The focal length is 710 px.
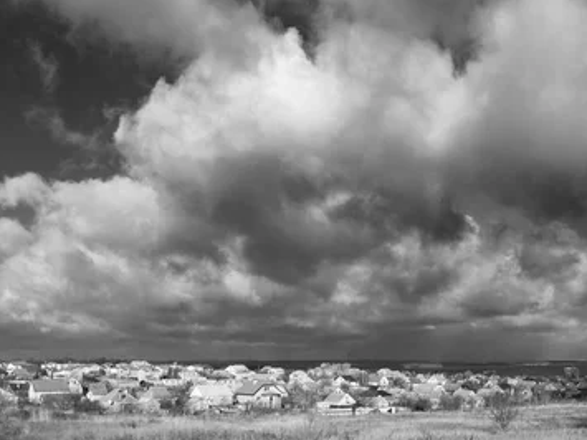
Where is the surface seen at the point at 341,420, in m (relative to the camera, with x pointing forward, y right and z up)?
(55.67, 3.63, -15.53)

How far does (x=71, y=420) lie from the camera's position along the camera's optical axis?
54342mm

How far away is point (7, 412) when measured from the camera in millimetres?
60109

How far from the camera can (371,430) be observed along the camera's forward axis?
4000 centimetres

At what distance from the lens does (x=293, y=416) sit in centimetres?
6056

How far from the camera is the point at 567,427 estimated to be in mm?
41355

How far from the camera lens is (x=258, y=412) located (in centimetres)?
7342

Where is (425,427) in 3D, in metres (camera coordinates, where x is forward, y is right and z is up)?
(44.78, 8.08, -12.77)

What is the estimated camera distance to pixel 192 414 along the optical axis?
236 ft

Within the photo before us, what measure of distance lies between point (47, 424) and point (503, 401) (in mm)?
31787

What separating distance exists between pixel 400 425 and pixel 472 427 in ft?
14.9

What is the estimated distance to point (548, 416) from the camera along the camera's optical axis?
54.2 metres

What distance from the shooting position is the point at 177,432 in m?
38.1

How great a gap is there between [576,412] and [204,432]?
34.3 metres

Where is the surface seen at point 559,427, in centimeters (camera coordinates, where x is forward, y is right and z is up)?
(4102, 1472, -1151)
